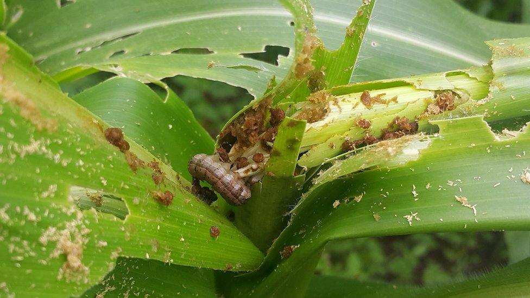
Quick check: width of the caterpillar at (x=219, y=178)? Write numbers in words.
one centimetre

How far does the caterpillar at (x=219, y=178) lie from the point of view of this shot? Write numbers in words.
twenty-two centimetres

